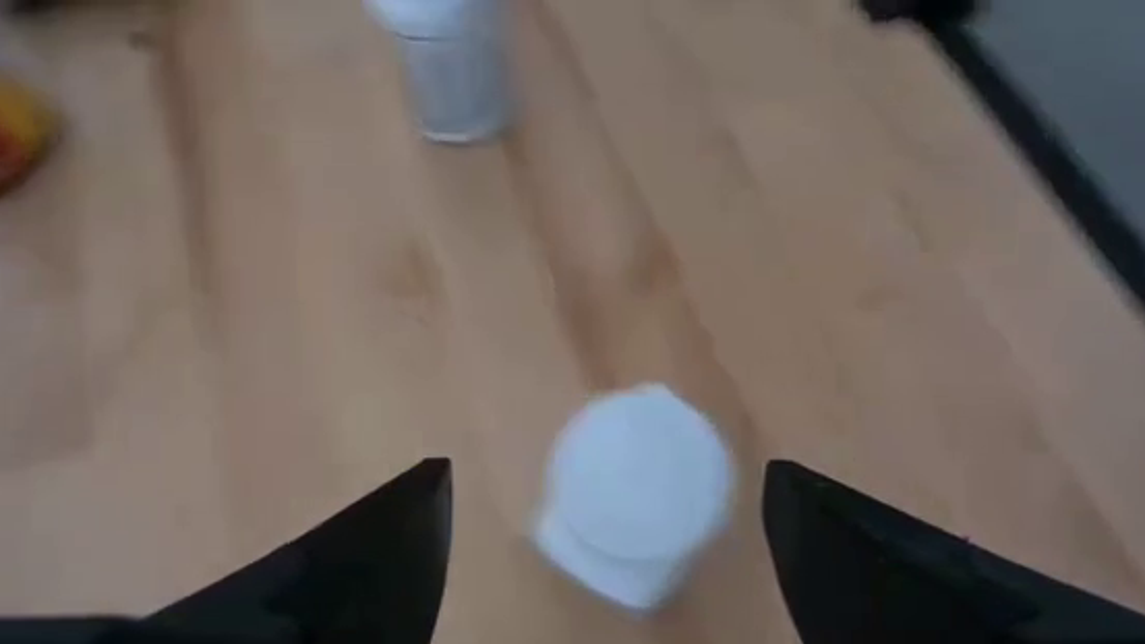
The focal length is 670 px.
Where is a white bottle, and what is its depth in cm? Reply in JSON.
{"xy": [636, 498], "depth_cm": 14.6}
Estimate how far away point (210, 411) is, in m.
0.252
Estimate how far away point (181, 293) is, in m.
0.274
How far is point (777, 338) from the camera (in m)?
0.250
